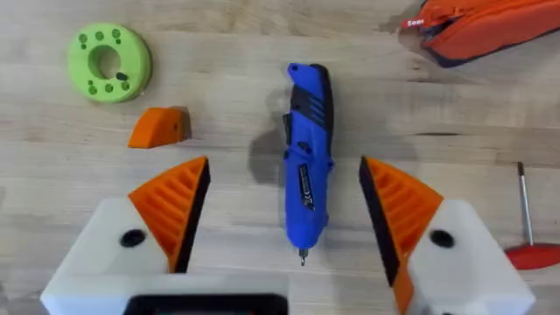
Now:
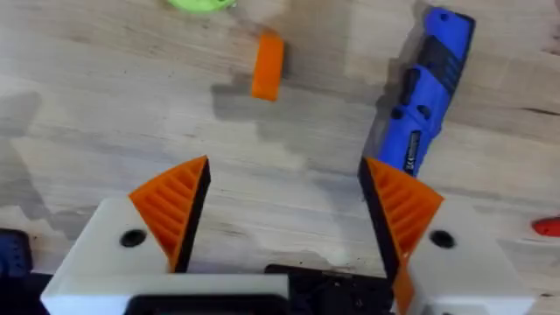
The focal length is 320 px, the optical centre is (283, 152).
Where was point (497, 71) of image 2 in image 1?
[375, 105]
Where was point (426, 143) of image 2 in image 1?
[322, 178]
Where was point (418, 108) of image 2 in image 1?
[298, 144]
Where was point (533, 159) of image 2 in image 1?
[455, 183]
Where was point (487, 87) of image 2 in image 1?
[373, 120]
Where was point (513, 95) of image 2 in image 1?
[401, 124]
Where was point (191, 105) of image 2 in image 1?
[120, 178]
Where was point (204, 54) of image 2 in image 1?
[125, 135]
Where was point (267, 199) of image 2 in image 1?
[200, 262]
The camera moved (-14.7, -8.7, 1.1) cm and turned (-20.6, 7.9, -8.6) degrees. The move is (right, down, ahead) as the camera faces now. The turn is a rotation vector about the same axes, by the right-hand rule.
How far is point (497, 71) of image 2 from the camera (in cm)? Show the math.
Match in image 1: (375, 105)
Lens distortion: small
Corrected for the turn = (375, 105) rotated by (20.6, -7.9, 8.6) degrees = (352, -8)
Shift in x = 352 − 497 = -145 px
Pixels from centre = 352 − 283 = 69 px
Depth = (focal length × move right − pixels from centre × move ahead) ÷ shift = (320 × (-14.7) − 69 × 1.1) ÷ (-145) = (-4704 − 75.9) ÷ (-145) = -4779.9 ÷ (-145) = 33.0 cm
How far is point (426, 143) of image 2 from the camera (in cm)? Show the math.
Match in image 1: (322, 178)
Lens distortion: small
Corrected for the turn = (322, 178) rotated by (20.6, -7.9, 8.6) degrees = (282, 63)
Shift in x = 282 − 426 = -144 px
Pixels from centre = 282 − 283 = -1 px
Depth = (focal length × move right − pixels from centre × move ahead) ÷ shift = (320 × (-14.7) − (-1) × 1.1) ÷ (-144) = (-4704 − (-1.1)) ÷ (-144) = -4702.9 ÷ (-144) = 32.7 cm
